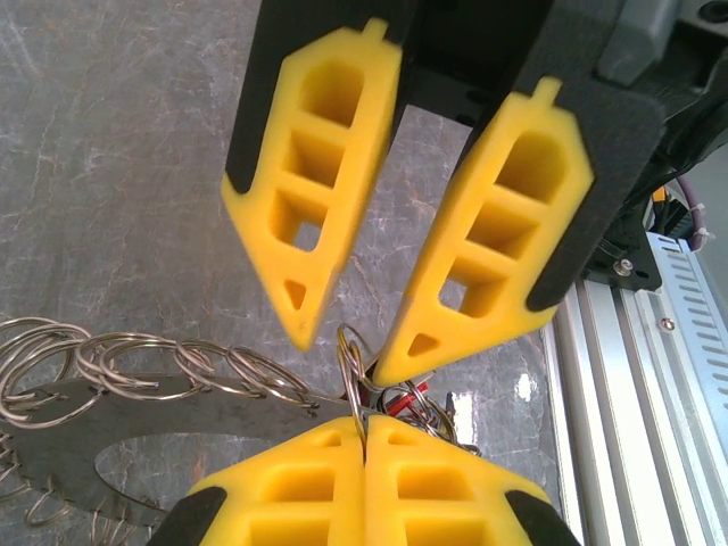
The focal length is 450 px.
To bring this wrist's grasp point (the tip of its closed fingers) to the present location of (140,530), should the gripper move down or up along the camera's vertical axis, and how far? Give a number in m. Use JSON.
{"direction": "down", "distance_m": 0.079}

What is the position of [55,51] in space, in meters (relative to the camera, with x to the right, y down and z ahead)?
(-0.257, -0.188, 0.375)

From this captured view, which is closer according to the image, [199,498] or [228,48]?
[199,498]

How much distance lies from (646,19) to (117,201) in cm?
30.7

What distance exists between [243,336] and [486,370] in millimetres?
149

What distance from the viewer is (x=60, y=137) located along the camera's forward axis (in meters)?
0.320

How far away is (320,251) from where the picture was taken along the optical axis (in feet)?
0.283

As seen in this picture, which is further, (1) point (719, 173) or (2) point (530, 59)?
(1) point (719, 173)

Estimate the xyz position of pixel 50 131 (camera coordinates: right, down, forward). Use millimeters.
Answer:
(-224, -104, 322)

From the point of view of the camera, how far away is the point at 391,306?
0.291 m

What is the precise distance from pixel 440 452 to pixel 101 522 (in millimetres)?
192

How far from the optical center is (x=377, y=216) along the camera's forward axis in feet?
1.099

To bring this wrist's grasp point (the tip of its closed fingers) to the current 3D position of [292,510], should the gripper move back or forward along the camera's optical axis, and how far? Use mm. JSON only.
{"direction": "back", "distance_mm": 33}

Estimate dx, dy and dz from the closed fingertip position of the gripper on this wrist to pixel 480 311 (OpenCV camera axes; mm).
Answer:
(23, -27, -4)

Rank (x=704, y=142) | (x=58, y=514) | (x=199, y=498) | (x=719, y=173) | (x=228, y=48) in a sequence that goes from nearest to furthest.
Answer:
(x=199, y=498), (x=58, y=514), (x=704, y=142), (x=228, y=48), (x=719, y=173)

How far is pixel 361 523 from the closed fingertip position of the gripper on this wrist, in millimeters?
36

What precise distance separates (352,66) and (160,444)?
0.207 meters

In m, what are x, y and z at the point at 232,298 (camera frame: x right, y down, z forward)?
(-0.076, 0.015, 0.272)

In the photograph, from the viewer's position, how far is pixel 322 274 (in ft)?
0.286

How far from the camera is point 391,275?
0.306 meters

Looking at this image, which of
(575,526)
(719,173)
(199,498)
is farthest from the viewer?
(719,173)

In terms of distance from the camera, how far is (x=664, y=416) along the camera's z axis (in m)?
0.283

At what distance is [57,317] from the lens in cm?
24.3

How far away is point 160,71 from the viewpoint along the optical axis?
388 millimetres

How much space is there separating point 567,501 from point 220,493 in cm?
23.9

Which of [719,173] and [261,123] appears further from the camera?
[719,173]

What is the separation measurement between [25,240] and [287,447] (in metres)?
0.272
